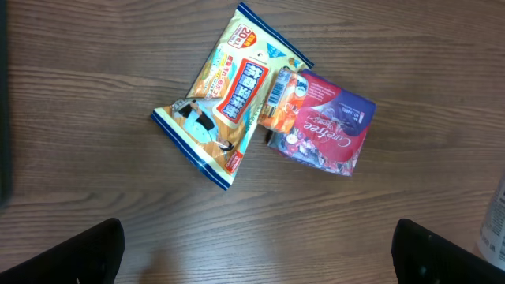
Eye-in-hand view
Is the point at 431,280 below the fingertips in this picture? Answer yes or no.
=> Yes.
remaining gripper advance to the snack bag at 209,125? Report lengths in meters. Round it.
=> 0.24
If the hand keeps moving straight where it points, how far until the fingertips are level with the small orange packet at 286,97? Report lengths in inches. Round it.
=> 9
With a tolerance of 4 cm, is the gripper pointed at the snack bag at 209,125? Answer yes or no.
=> No.
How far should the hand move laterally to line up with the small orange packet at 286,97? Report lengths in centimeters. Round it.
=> 4 right
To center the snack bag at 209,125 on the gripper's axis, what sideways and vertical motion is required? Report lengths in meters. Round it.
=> 0.06 left, then 0.06 down
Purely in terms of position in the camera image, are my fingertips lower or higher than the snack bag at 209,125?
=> Lower.
